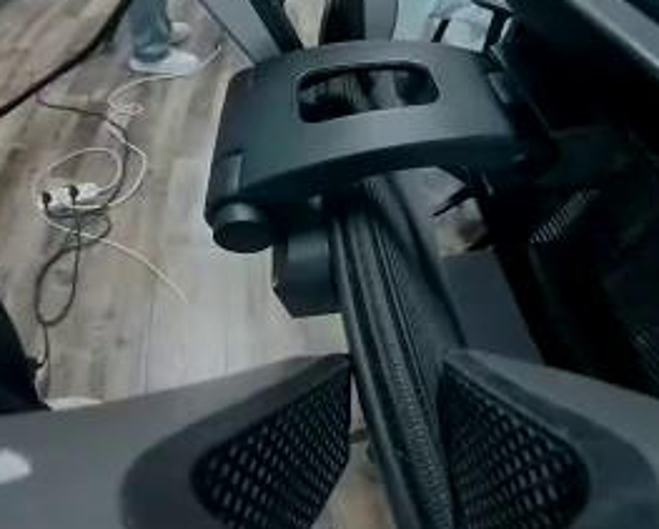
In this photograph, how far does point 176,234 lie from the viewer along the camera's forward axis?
3.972 feet

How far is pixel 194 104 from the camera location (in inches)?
59.16

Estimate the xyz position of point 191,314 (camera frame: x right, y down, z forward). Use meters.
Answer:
(-0.390, 0.147, 1.101)

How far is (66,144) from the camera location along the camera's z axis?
4.164 feet

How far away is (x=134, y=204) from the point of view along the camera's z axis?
122.4 cm

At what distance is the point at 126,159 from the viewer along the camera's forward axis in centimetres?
129.7

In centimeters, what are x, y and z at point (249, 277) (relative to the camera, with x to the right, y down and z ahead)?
(-24.5, 4.1, 119.5)

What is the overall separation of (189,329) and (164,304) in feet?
0.34

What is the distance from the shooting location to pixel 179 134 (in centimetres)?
140.8

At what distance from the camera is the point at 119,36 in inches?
63.45

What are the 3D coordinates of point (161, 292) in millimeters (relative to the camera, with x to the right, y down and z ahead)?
(-487, 90, 1114)

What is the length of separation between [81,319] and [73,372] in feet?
0.48

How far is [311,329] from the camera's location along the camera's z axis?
1.15m

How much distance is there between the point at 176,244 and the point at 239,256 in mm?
200

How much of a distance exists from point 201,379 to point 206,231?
46.0 cm

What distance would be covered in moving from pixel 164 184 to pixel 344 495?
1093 millimetres

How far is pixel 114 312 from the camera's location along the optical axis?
105.5 cm
